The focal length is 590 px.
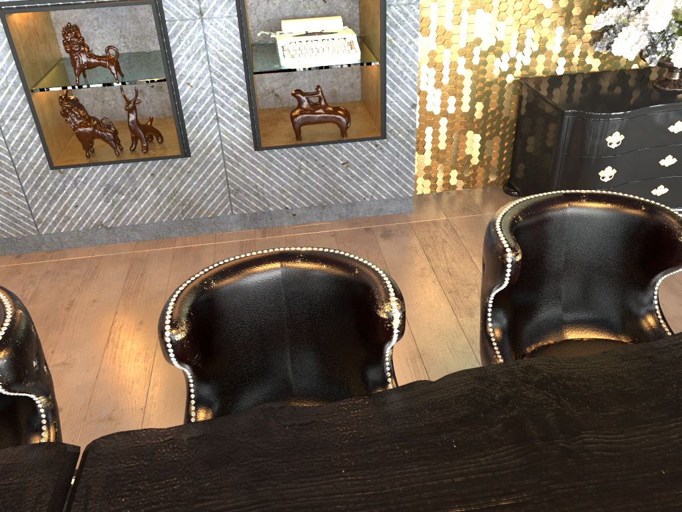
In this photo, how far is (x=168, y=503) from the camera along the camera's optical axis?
3.27 feet

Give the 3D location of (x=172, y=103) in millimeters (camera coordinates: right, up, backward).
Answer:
(-876, 758, -3063)

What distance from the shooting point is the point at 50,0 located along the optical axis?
9.14 feet

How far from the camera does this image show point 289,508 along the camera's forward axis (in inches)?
38.5

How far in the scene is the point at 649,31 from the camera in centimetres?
296

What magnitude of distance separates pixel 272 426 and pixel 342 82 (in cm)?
302

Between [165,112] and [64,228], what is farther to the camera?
[165,112]

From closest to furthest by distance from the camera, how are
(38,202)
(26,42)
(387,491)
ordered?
(387,491) → (26,42) → (38,202)

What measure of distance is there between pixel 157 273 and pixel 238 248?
0.47m

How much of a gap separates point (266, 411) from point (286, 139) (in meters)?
2.38

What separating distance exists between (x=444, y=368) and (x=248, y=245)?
145 cm

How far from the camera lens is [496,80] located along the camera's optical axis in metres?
3.59

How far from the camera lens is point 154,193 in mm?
3373

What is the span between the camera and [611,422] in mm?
1102

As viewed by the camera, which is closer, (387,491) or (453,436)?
(387,491)

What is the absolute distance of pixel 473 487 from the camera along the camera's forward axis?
100 cm

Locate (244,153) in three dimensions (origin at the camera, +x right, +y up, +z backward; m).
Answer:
(-0.54, 0.55, -3.32)

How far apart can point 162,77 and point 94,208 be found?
88cm

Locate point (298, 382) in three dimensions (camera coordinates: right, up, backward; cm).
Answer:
(-10, -31, -140)

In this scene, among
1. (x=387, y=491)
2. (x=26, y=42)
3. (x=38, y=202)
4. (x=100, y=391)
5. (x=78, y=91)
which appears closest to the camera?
(x=387, y=491)

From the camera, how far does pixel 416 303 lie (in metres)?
2.93

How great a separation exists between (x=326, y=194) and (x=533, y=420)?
255 centimetres

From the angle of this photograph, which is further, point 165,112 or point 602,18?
point 165,112
